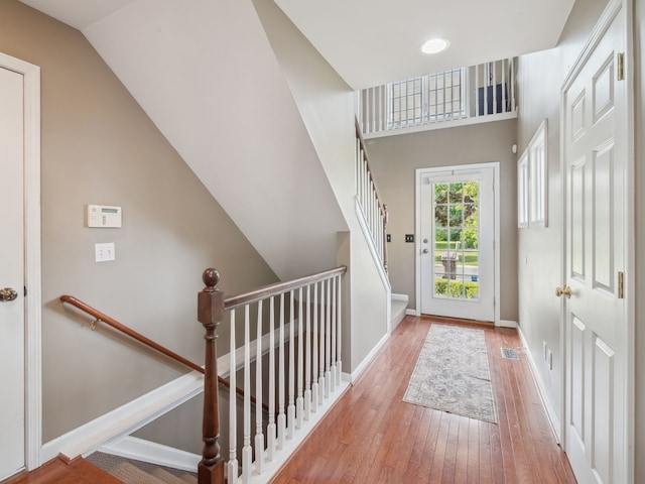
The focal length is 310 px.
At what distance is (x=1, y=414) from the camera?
153cm

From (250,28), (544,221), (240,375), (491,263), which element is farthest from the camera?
(491,263)

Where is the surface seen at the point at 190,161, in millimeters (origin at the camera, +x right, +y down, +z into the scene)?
(-994, -606, 2344)

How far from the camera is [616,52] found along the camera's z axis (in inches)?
44.5

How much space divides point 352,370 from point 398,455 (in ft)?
2.89

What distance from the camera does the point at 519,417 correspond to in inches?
83.3

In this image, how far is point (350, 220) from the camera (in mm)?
2539

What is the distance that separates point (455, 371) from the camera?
281cm

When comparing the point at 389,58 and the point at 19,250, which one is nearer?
the point at 19,250

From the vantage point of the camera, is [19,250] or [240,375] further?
[240,375]

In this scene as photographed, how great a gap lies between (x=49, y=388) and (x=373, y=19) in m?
2.71

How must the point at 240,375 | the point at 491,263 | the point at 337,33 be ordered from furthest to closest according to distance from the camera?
1. the point at 491,263
2. the point at 240,375
3. the point at 337,33

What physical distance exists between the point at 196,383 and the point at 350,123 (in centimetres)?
248

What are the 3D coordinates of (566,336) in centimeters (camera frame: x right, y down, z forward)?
(138, 53, 175)

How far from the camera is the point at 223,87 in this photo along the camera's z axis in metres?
1.75

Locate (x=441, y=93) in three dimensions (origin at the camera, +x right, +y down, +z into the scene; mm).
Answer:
(1732, -2156, 4496)

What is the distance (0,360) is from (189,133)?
5.23ft

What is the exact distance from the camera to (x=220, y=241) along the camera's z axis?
106 inches

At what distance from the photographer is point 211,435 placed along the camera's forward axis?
1.32 meters

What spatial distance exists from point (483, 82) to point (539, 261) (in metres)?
2.96

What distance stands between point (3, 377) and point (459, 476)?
2.36 metres

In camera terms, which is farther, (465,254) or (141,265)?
(465,254)

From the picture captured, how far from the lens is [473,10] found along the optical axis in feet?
5.49
